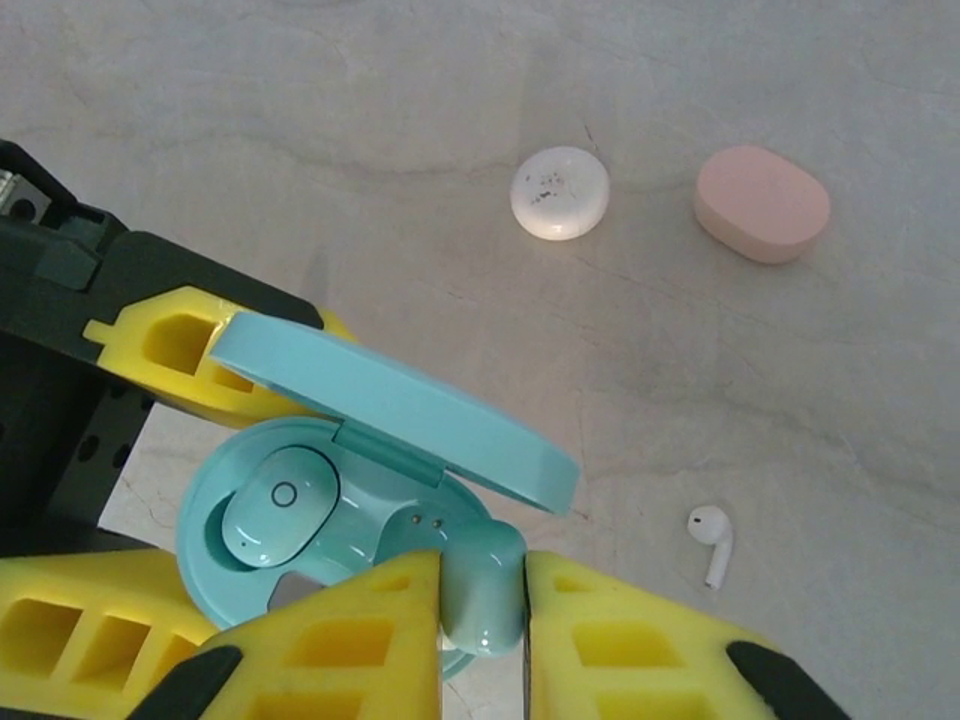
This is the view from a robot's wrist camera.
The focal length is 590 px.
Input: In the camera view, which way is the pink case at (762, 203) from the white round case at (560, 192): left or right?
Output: right
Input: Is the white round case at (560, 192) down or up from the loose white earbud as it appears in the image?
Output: up
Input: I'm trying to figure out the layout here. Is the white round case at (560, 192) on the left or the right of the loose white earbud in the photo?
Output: left
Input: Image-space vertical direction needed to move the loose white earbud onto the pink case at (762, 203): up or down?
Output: up
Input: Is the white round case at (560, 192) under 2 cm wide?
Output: no
